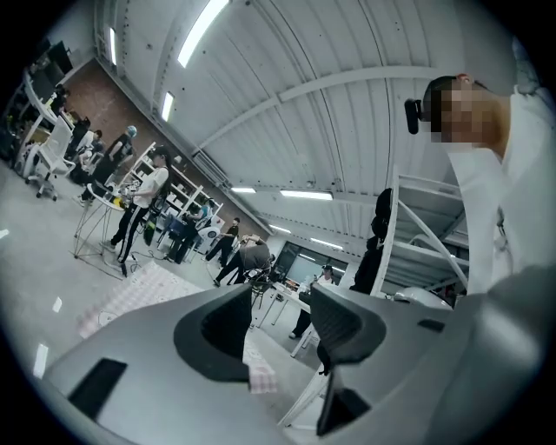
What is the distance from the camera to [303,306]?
5.601 ft

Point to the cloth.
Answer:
(130, 292)

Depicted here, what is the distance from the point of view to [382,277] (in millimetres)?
491
